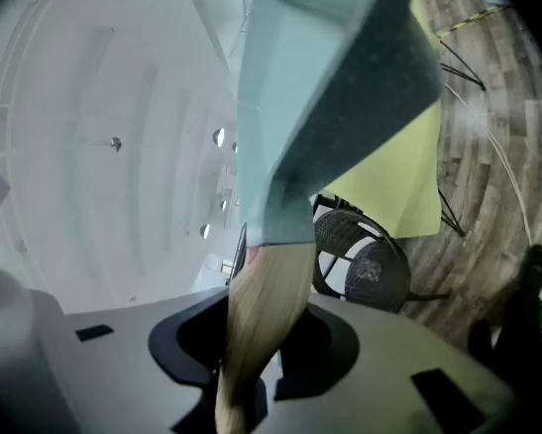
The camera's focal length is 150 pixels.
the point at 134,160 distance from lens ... 2420 millimeters
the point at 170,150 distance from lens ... 3657 millimeters
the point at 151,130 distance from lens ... 2613 millimeters
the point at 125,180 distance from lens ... 2331 millimeters
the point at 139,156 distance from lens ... 2537 millimeters
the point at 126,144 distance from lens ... 2051 millimeters
